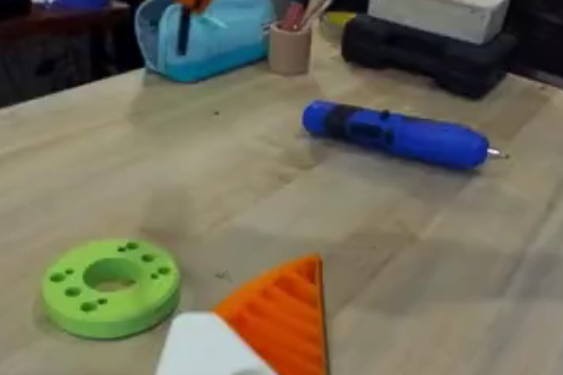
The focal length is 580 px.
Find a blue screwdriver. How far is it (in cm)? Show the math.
Position in the image: (396, 133)
Endpoints: (304, 112), (489, 155)
Size in the image = √((489 - 304)² + (155 - 112)²) = 190 px
Actual size ≈ 20.7 cm
Distance from the camera = focal length · actual size / size in the image = 580 · 20.7 / 190 = 63.2 cm
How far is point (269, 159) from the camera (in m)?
0.600
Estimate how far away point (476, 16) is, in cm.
81.5
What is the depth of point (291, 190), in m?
0.551
